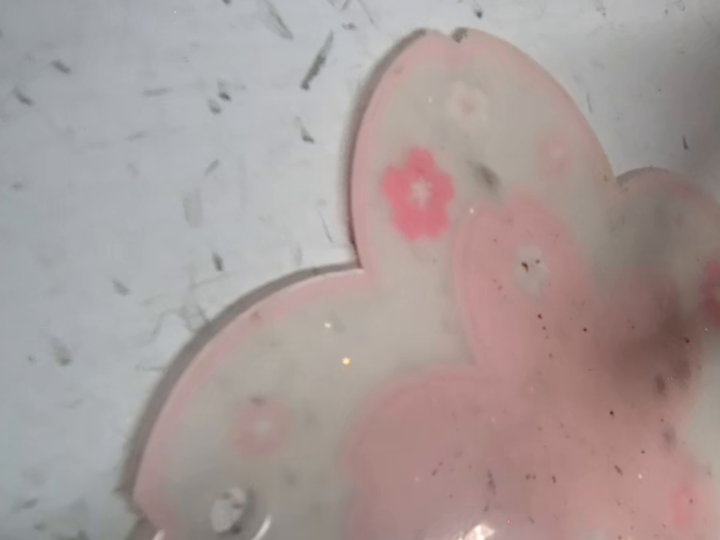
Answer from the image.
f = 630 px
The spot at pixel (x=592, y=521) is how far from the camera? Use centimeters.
12.3 cm.
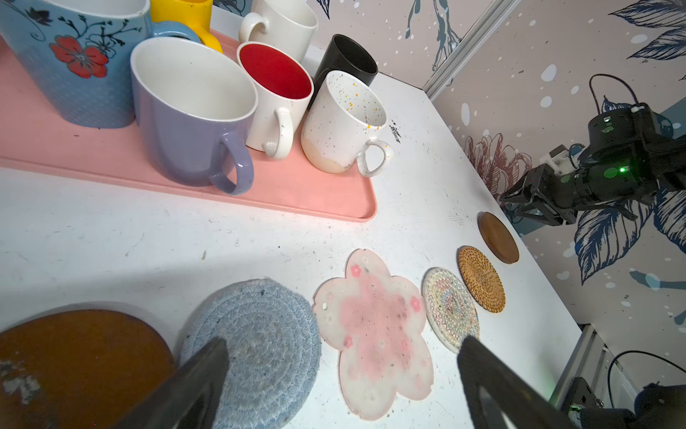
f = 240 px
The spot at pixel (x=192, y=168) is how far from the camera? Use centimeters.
20.9 cm.
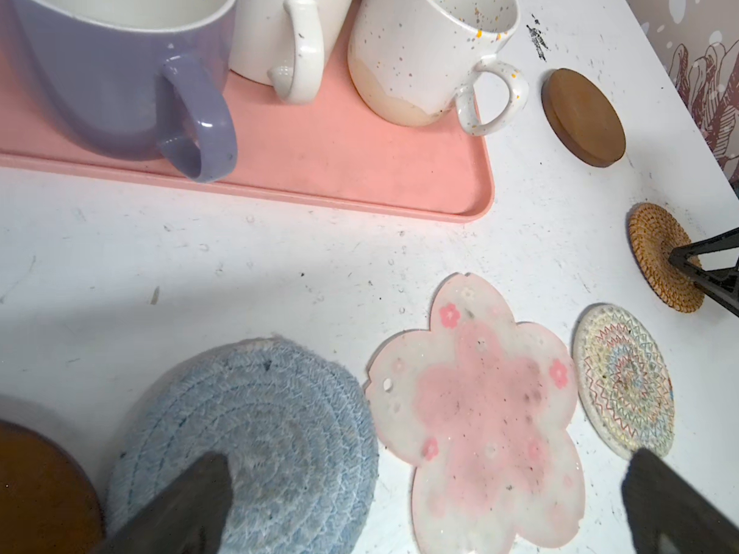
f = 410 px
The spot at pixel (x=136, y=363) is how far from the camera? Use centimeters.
19.7 cm.
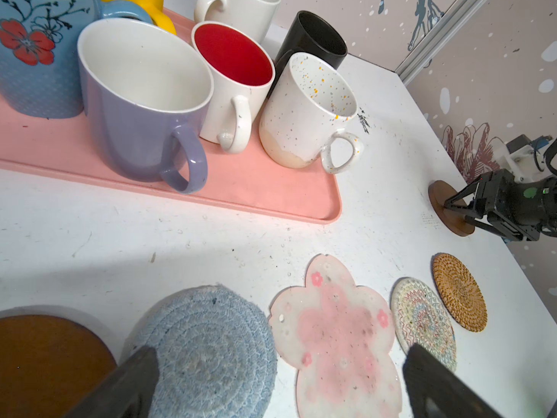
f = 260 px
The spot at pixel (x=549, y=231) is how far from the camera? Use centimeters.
37.6 cm.
